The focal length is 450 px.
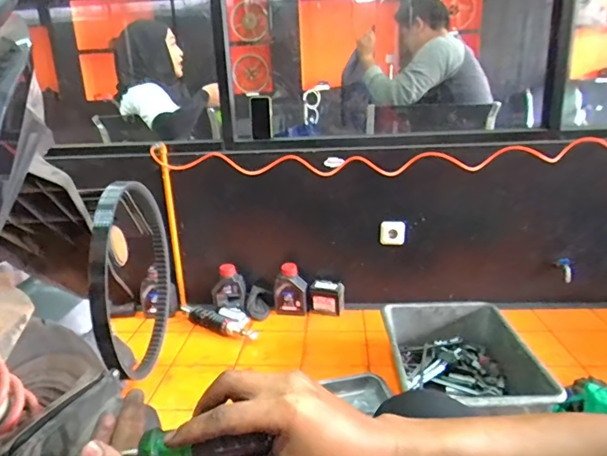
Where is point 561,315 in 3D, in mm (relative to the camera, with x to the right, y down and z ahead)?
(885, 300, 1536)

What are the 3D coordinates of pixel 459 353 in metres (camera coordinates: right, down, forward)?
(0.443, 0.356, 1.268)

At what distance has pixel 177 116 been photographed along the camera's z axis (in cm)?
168.2

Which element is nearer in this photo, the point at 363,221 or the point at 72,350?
the point at 72,350

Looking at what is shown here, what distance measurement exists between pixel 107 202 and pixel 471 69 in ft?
5.376

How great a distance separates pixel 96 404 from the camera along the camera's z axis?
1.338 ft

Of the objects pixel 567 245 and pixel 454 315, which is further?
pixel 567 245

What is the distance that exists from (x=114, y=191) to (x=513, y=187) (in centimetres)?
129.5

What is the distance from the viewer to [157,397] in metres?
1.217

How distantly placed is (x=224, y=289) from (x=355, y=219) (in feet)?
1.752

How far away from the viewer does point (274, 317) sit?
1609 millimetres

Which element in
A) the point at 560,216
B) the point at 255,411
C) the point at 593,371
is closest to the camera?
the point at 255,411

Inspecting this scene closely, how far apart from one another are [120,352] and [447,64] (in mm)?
1496

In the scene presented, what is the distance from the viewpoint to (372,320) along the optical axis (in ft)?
5.255

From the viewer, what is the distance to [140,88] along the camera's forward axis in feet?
5.743

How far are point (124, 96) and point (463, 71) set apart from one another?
1.350m

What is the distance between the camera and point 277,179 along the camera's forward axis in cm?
155.2

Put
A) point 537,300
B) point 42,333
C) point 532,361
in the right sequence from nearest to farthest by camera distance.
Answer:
point 42,333
point 532,361
point 537,300

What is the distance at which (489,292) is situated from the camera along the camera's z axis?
171.7 cm

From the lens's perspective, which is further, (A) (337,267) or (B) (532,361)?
(A) (337,267)

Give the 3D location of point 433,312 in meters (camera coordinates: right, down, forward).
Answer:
(0.396, 0.257, 1.366)

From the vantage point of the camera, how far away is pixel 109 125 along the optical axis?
71.49 inches

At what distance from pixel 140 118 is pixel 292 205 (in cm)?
70.4
